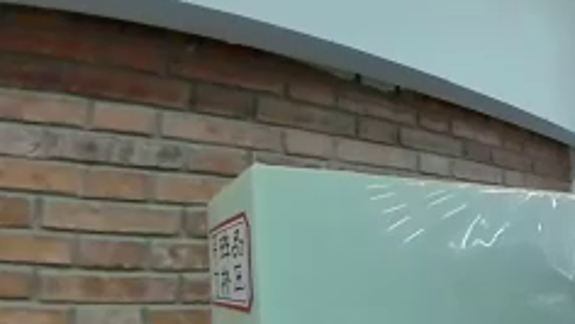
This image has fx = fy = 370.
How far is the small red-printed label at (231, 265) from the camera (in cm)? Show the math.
True span ≈ 3.0 cm
Edge pixels: (231, 218), (231, 308)
Span in the image = 308 - 218 = 90 px
Depth = focal length * true span / span in the image = 370 * 3.0 / 90 = 12.3 cm
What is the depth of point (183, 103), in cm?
64.4
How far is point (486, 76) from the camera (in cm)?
87.6
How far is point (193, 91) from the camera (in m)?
0.654
